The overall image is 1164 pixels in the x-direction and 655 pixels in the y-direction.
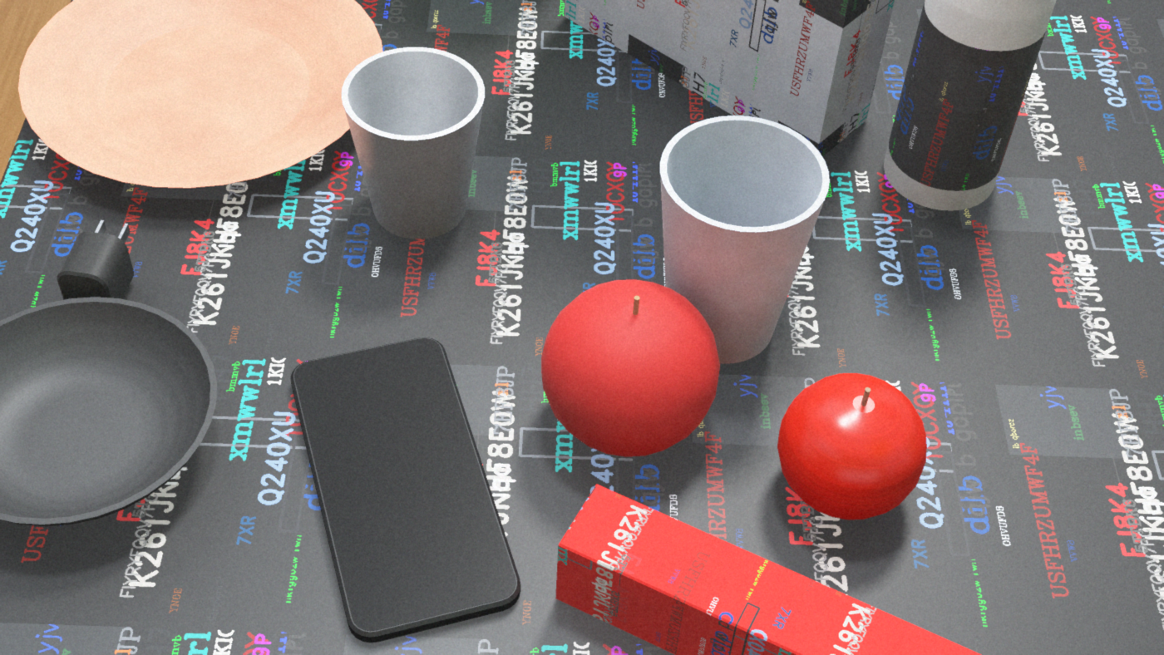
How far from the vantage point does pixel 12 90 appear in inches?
78.45

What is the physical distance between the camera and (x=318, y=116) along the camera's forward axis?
85.6cm

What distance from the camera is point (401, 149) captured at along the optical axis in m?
0.750

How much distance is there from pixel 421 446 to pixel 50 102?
1.039 feet

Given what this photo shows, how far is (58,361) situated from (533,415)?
231mm

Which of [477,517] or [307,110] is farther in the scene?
[307,110]

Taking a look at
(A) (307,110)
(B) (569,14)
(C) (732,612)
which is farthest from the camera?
(B) (569,14)

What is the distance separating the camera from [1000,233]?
83.1 centimetres

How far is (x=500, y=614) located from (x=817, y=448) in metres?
0.156

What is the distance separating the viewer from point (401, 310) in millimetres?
777

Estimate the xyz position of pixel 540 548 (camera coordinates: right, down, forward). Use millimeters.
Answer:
(-19, 100, 686)

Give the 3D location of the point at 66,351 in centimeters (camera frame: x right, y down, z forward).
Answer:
(-24.9, 1.1, 73.7)

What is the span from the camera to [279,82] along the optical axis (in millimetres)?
884

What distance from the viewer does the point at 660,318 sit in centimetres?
67.9

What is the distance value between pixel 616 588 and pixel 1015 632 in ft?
0.589

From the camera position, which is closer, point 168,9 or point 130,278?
point 130,278

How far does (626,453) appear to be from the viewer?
0.693 m
